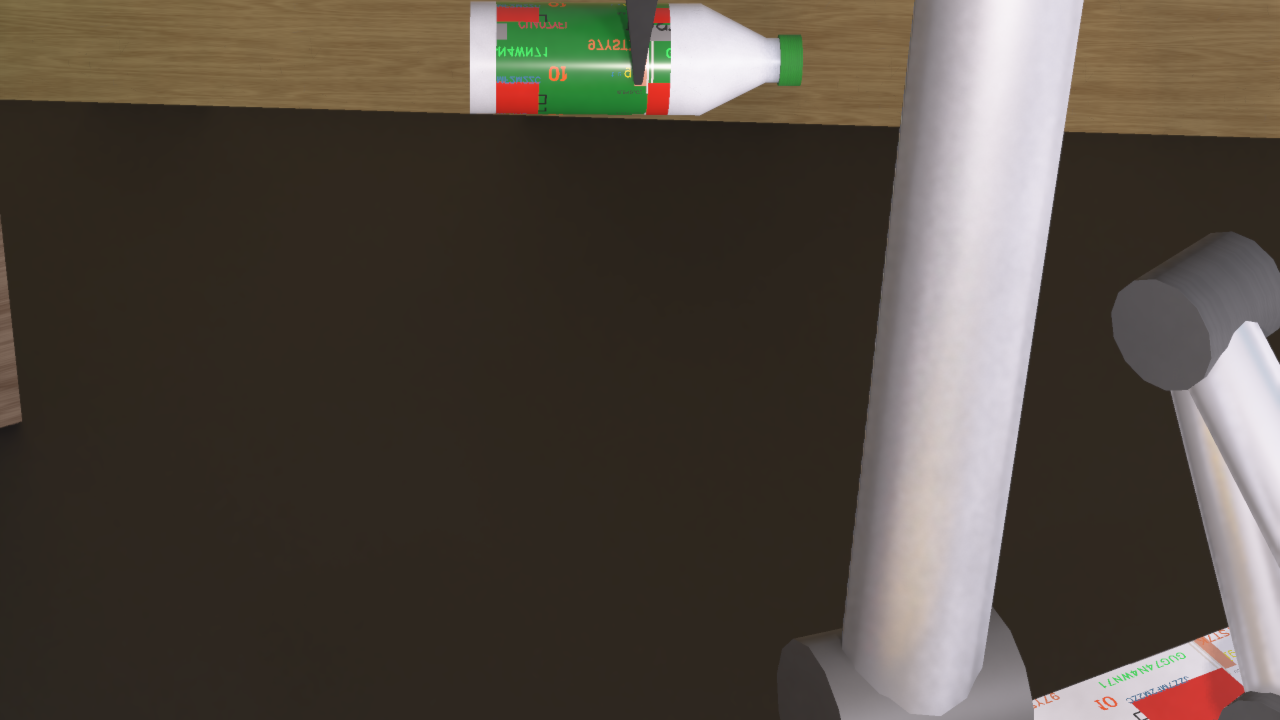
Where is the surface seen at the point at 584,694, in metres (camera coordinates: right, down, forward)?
(-0.059, 0.359, 3.450)

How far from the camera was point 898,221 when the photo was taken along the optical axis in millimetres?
1456

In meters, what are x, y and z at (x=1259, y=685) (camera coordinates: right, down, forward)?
(0.318, 0.167, 1.655)

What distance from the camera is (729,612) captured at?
357.6 cm

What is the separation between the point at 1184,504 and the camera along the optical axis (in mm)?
3764

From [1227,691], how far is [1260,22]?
256.5cm

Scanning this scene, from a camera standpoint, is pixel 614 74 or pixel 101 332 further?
pixel 101 332

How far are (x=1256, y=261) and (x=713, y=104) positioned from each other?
392mm

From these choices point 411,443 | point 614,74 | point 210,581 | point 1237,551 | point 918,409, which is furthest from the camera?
point 411,443

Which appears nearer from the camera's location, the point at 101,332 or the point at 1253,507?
the point at 1253,507

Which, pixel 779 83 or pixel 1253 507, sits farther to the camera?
pixel 779 83

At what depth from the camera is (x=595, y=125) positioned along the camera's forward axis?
451.3 centimetres

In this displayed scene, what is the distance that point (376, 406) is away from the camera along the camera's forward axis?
3.910m

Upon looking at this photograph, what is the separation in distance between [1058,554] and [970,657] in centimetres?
210.1

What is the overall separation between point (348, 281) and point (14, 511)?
0.622m

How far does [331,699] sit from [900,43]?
4.814 ft

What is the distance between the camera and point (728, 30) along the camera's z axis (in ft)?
6.129

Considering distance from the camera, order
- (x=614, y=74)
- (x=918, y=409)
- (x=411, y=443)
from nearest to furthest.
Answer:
(x=918, y=409) < (x=614, y=74) < (x=411, y=443)

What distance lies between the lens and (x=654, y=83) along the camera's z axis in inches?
73.14

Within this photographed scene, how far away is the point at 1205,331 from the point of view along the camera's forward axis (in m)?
1.573

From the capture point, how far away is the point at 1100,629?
3.561 metres

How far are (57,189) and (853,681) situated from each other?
9.508ft

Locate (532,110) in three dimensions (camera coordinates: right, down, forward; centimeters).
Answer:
(-6.3, -14.5, 187.3)
